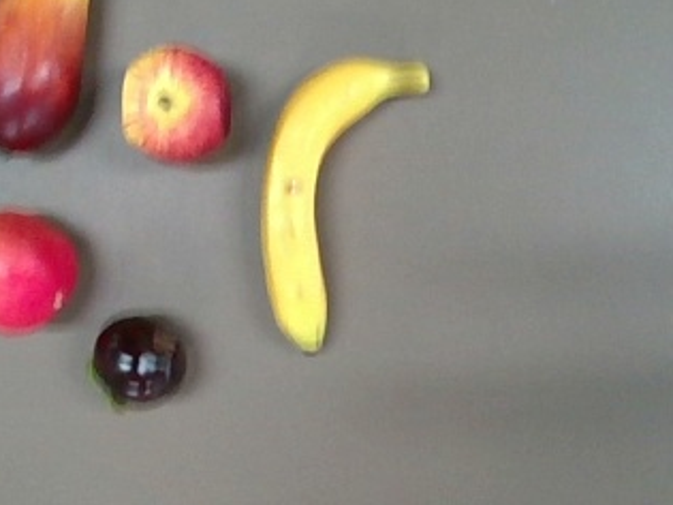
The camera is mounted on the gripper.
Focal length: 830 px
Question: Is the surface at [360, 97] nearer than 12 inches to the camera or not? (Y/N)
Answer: N.

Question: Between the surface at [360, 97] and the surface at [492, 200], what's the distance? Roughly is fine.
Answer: Roughly 4 inches in a straight line.

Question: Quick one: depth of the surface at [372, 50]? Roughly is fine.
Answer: It's roughly 22 inches from the lens.

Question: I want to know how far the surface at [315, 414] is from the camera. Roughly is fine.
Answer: It's about 22 inches away.

